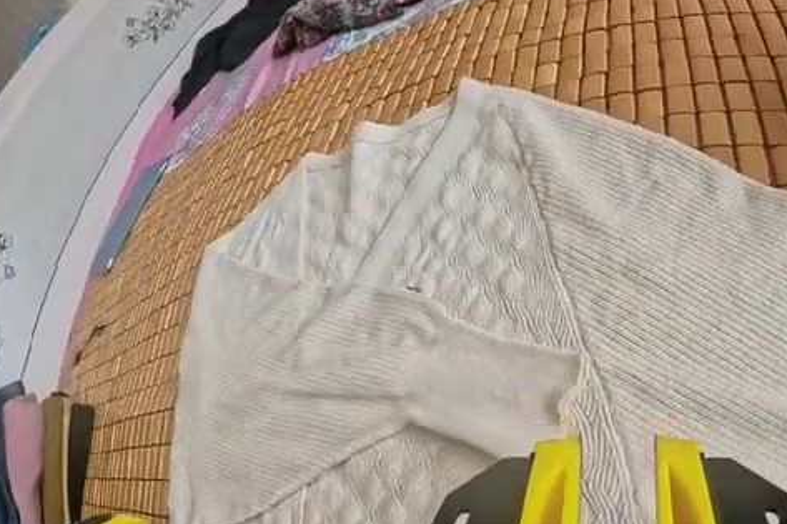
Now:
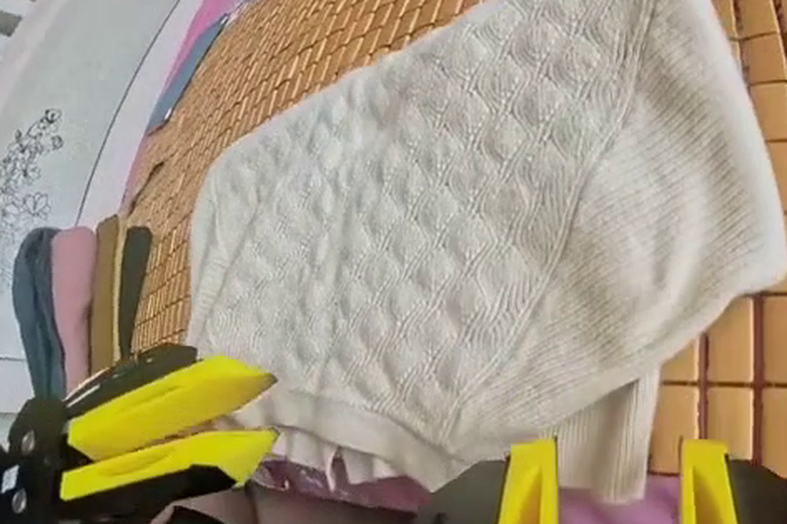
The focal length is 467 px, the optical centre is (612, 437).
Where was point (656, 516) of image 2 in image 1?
out of view
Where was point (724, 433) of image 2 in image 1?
out of view
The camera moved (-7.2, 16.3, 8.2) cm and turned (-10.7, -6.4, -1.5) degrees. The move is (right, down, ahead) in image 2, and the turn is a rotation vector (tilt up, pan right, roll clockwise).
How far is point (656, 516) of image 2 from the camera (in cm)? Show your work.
Match in image 1: out of view, so can't triangulate
Depth by eye ≈ 24.6 cm
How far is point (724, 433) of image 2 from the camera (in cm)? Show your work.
Match in image 1: out of view, so can't triangulate
Depth by eye ≈ 20.6 cm
